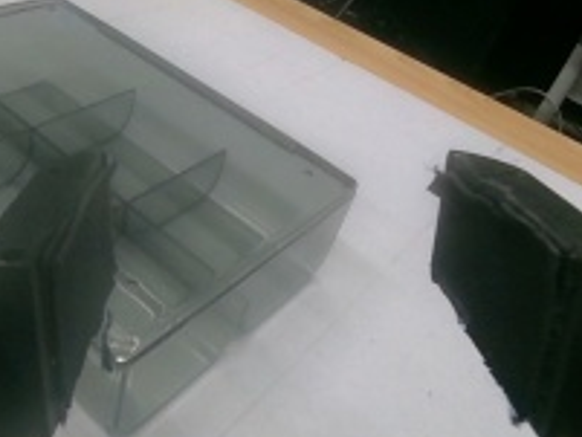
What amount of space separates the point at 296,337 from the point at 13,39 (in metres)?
0.20

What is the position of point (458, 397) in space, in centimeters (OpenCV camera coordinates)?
(6.1, 6.6, 24.4)

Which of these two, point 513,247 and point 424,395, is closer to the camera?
point 513,247

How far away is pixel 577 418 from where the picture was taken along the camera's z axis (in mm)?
81

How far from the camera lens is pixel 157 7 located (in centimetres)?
43.0

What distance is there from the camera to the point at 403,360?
0.819 feet

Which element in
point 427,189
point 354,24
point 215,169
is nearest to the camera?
point 215,169

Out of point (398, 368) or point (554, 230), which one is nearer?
point (554, 230)

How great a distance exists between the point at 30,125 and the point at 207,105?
8.0 cm

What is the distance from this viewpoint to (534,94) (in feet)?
5.41

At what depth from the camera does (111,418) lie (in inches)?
7.63

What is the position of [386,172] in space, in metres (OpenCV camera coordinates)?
(0.050, -0.025, 0.345)

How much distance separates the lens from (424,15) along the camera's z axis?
5.991 ft

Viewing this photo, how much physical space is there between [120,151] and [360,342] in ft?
0.46

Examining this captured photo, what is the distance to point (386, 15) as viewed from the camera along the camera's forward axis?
197.8cm

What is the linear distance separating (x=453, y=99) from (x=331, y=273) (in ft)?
0.83

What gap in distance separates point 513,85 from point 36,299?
174.2 cm

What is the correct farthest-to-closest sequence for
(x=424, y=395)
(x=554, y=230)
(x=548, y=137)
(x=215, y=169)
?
(x=548, y=137) > (x=215, y=169) > (x=424, y=395) > (x=554, y=230)

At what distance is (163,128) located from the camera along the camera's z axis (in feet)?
0.93

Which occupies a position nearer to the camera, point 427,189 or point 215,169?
point 215,169

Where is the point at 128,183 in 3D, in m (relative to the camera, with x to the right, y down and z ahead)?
(-0.072, -0.016, 0.275)

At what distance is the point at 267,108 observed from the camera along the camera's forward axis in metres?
0.36

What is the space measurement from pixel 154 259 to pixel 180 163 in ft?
0.19
